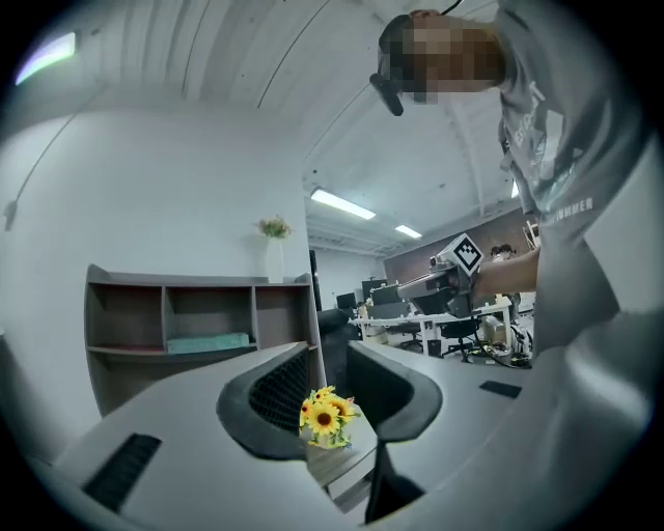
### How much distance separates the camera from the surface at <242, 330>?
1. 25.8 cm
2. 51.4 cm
2.

